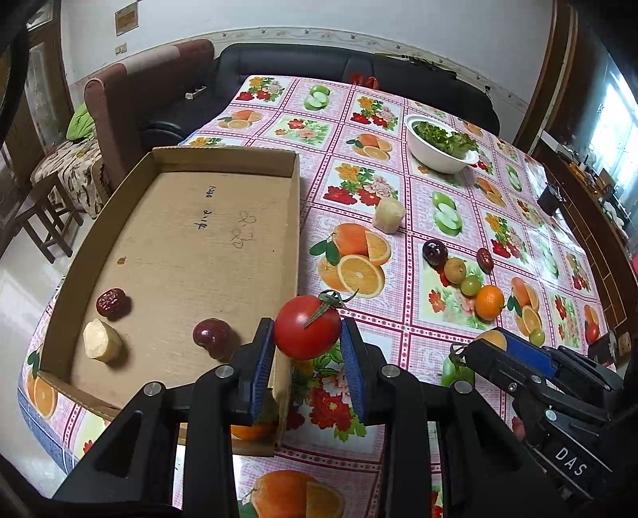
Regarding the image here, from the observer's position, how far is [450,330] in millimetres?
198

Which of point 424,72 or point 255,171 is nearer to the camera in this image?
point 255,171

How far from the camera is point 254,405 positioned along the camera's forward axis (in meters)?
0.069

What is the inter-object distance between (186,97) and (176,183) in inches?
53.62

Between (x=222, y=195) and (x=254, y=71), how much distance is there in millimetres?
1381

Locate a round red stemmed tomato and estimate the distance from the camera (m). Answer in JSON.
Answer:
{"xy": [307, 332], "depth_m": 0.104}

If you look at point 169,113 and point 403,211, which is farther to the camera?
point 169,113

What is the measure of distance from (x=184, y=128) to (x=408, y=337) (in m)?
1.261

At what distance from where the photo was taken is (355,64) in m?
1.036

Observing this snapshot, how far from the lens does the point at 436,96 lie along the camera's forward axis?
1.042m

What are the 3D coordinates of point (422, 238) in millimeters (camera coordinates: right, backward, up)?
(137, -266, 28)

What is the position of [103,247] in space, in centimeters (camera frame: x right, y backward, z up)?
(-21.2, -19.2, 1.5)

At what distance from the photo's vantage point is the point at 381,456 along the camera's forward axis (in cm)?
13.1

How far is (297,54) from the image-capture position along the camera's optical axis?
1.059 m

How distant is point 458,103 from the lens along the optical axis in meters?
1.032

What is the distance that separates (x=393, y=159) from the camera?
1.178 feet

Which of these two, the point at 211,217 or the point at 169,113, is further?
the point at 169,113

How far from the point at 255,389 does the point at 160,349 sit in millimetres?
132
